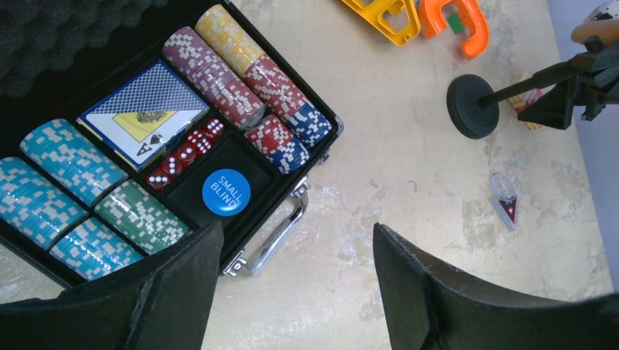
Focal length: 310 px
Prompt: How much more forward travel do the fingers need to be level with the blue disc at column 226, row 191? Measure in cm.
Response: 12.8

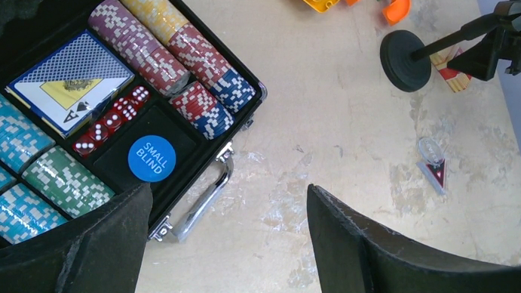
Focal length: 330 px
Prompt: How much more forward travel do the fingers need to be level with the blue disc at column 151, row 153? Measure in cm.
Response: 13.6

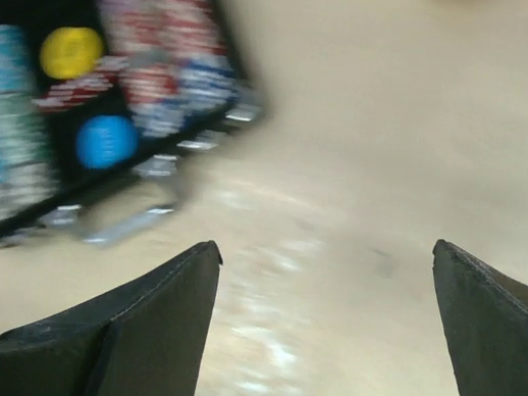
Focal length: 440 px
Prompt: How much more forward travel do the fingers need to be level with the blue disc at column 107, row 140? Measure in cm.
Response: 22.2

